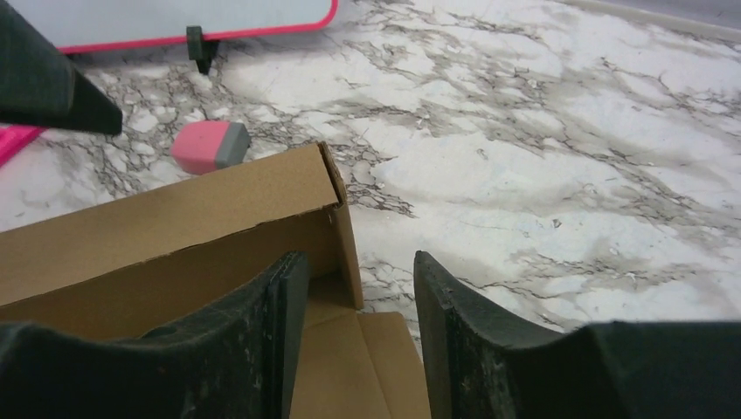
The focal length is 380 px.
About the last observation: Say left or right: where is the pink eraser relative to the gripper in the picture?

Left.

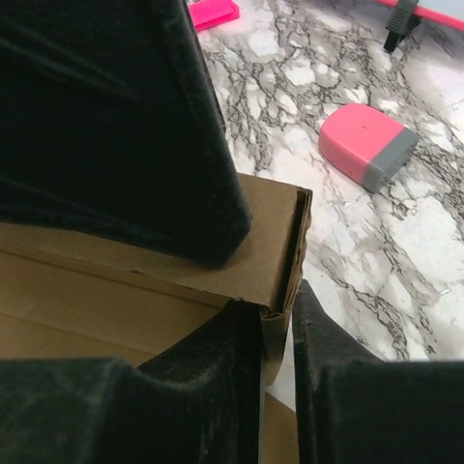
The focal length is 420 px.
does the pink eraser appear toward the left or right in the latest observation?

Right.

